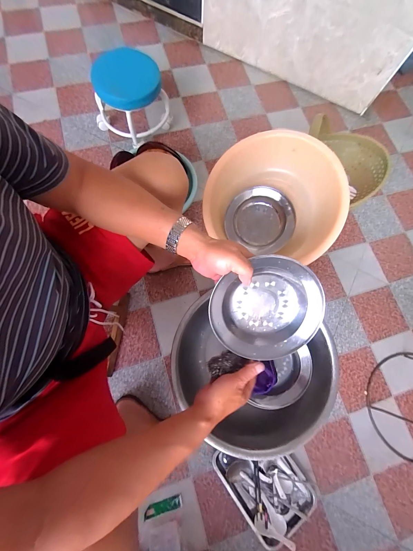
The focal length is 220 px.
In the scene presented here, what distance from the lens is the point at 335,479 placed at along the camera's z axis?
2.346 feet

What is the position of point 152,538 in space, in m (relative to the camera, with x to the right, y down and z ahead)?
(-0.152, 0.741, 0.622)

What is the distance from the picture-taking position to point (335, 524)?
0.695 metres

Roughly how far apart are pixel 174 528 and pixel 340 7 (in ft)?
5.980

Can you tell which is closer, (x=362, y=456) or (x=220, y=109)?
(x=362, y=456)

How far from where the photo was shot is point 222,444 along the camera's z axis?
0.471m

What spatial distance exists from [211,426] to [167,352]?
43.8 cm

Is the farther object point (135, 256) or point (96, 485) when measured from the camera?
point (135, 256)

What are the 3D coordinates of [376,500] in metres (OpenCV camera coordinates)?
(0.544, 0.720, 0.709)

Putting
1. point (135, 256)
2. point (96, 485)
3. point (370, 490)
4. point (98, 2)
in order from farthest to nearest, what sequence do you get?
point (98, 2), point (370, 490), point (135, 256), point (96, 485)

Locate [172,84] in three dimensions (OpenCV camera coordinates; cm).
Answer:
(-16.6, -93.5, 108.1)

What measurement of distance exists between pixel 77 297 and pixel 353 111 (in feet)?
4.656

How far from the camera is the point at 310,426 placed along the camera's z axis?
48.3 centimetres

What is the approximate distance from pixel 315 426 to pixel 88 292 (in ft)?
1.808

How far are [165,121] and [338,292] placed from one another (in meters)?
1.033

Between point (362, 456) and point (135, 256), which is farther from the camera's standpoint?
point (362, 456)

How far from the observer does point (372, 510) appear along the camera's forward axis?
70.7 cm

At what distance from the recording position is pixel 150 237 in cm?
37.7

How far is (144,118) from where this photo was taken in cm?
103.1

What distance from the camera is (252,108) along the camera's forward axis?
3.547ft

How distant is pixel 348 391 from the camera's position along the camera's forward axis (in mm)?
785

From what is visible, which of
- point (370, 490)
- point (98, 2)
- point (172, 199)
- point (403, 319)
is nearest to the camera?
point (172, 199)

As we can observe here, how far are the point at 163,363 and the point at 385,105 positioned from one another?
154.2 cm
